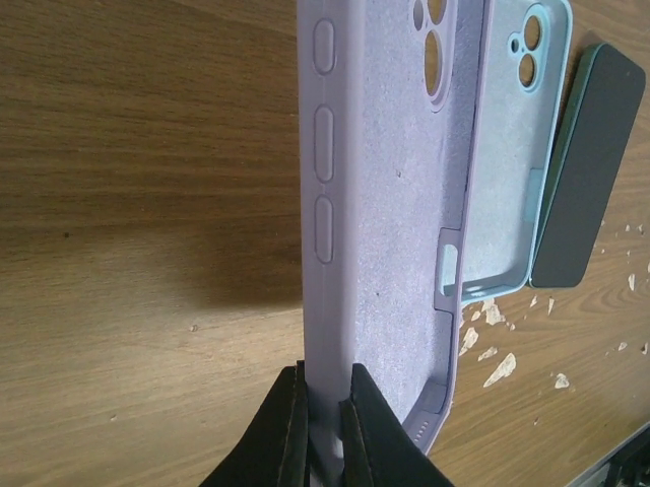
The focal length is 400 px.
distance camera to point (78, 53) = 10 cm.
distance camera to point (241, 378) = 16 cm.
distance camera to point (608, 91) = 23 cm.
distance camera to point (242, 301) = 15 cm.
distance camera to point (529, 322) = 27 cm.
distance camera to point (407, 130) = 12 cm.
